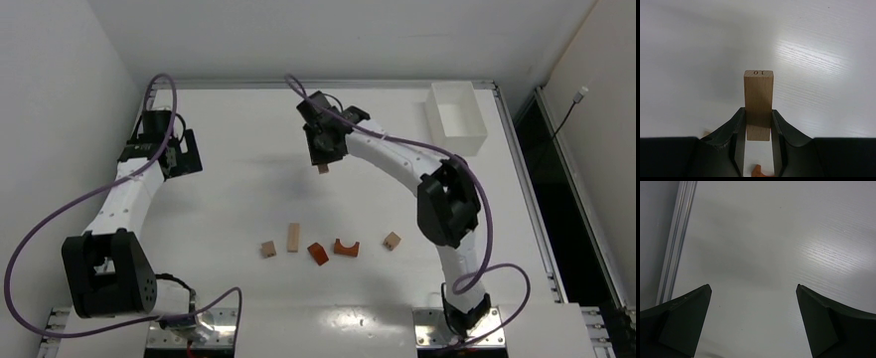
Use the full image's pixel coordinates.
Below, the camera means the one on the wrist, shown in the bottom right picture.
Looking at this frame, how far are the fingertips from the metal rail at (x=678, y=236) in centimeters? 23.6
